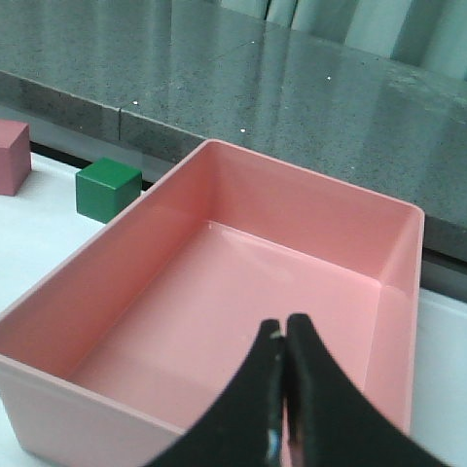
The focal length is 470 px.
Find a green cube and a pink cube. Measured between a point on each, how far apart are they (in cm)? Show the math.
Green cube: at (108, 185), depth: about 48.4 cm
Pink cube: at (3, 165), depth: about 49.3 cm
Offset in the image plane: about 11.2 cm
Depth offset = 49.3 - 48.4 = 0.9 cm
Distance = sqrt(offset in the image plane^2 + depth offset^2) = sqrt(11.2^2 + 0.9^2) = 11.2 cm
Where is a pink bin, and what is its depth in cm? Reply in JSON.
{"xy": [108, 359], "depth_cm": 36.8}
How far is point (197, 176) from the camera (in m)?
0.48
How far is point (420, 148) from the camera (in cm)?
64.1
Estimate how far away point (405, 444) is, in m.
0.07
